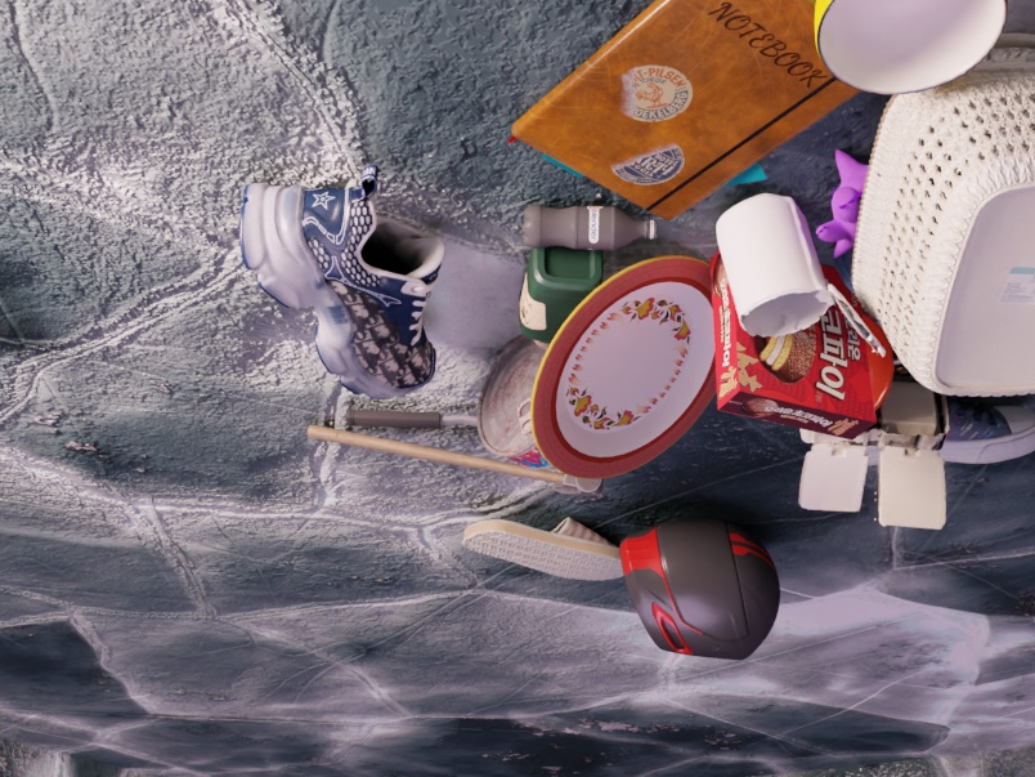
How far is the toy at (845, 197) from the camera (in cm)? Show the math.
Edge pixels: (859, 162), (835, 257)
Physical size parallel to the image plane ≈ 7.8 cm
Size in pixels = √((859 − 835)² + (257 − 162)²) = 98 px
Focal length ≈ 1180 px
Depth = focal length × physical size / size in pixels = 1180 × 7.8 / 98 = 93.9 cm
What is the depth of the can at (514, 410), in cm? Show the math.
Edge pixels: (520, 336), (520, 463)
Physical size parallel to the image plane ≈ 12.2 cm
Size in pixels = 463 − 336 = 127 px
Depth = focal length × physical size / size in pixels = 1180 × 12.2 / 127 = 113.4 cm
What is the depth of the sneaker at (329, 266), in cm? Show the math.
Edge pixels: (255, 184), (419, 388)
Physical size parallel to the image plane ≈ 22.3 cm
Size in pixels = √((419 − 255)² + (388 − 184)²) = 262 px
Depth = focal length × physical size / size in pixels = 1180 × 22.3 / 262 = 100.4 cm
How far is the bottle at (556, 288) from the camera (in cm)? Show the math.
Edge pixels: (547, 247), (547, 343)
Physical size parallel to the image plane ≈ 8.5 cm
Size in pixels = 343 − 247 = 96 px
Depth = focal length × physical size / size in pixels = 1180 × 8.5 / 96 = 104.5 cm
